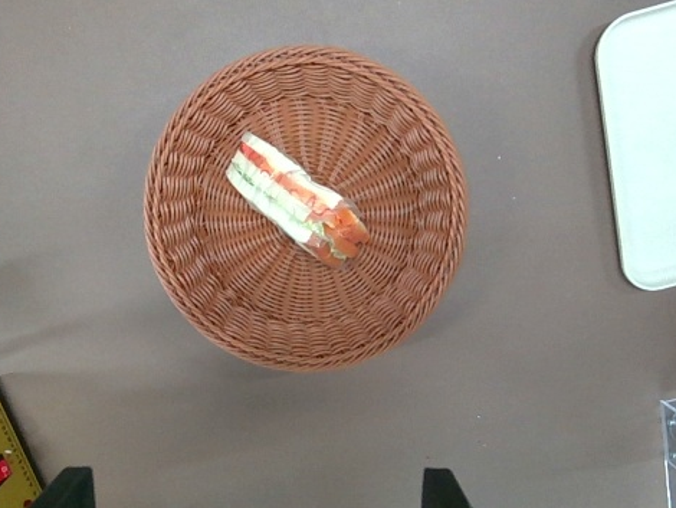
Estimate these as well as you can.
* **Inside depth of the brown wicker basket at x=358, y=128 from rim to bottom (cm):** 4.6 centimetres
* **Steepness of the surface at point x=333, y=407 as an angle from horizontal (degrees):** 0 degrees
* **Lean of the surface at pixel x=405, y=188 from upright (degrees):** 85 degrees
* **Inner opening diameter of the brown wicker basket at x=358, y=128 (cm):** 27.3 centimetres
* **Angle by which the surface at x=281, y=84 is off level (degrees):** 59 degrees
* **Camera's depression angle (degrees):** 80 degrees
